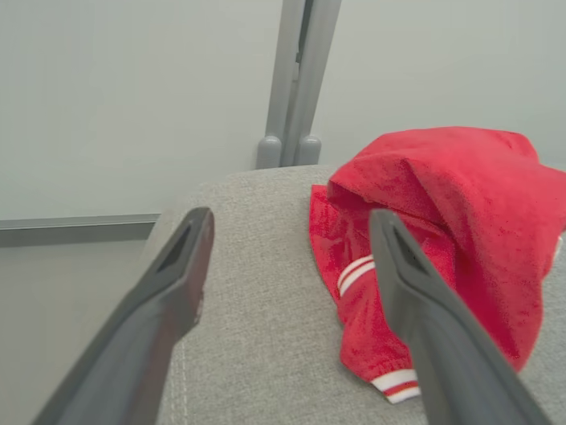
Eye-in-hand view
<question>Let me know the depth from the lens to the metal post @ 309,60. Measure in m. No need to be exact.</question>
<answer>0.56 m.</answer>
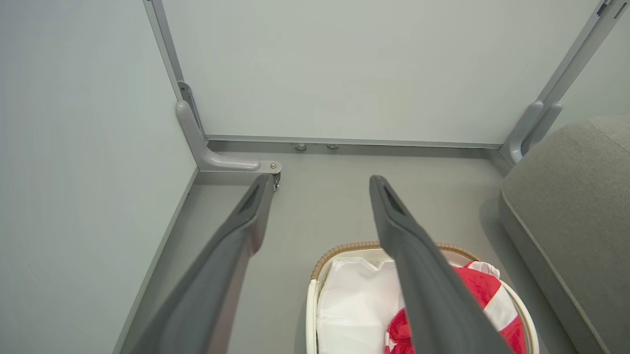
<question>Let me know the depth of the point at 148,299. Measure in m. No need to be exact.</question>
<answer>0.46 m.</answer>
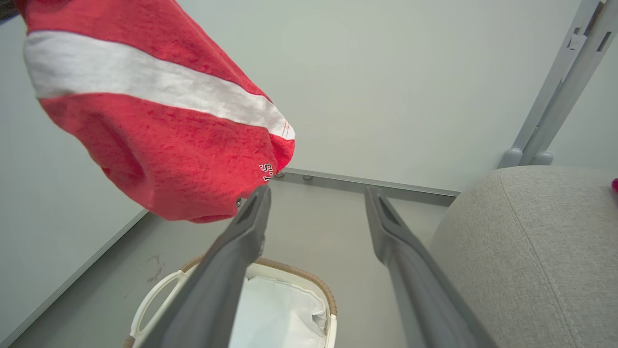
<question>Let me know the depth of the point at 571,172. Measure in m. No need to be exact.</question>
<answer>0.30 m.</answer>
